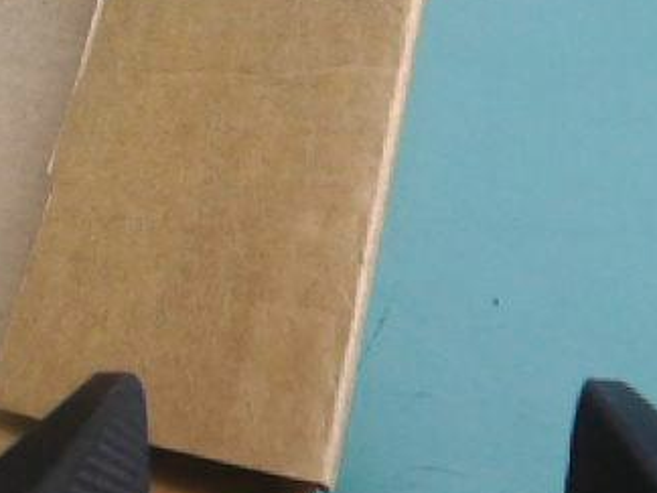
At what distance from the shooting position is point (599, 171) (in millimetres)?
333

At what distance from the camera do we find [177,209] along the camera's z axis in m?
0.228

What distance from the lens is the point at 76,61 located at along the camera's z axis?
31.6 centimetres

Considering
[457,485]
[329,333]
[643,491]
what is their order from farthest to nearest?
[457,485]
[329,333]
[643,491]

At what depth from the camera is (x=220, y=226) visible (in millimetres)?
219

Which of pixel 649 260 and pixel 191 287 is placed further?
pixel 649 260

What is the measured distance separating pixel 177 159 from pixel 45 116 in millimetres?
97

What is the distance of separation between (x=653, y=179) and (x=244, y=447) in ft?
0.646

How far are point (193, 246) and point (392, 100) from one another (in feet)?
0.180

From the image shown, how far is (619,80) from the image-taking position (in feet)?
1.119

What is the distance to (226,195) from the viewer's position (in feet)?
0.724

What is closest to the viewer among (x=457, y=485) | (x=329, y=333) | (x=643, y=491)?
(x=643, y=491)

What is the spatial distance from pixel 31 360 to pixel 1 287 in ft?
0.222

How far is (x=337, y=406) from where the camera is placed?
189mm

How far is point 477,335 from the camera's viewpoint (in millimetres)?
317

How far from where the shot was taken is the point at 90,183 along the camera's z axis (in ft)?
0.813

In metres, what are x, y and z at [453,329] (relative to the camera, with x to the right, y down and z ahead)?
(0.039, 0.026, 0.317)

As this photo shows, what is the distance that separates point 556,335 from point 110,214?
15.3 cm

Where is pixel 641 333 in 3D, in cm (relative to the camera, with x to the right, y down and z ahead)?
(10.1, 2.8, 32.4)

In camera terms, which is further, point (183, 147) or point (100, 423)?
point (183, 147)

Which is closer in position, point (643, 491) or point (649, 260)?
point (643, 491)

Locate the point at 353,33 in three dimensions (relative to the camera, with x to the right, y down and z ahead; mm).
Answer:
(6, -47, 216)
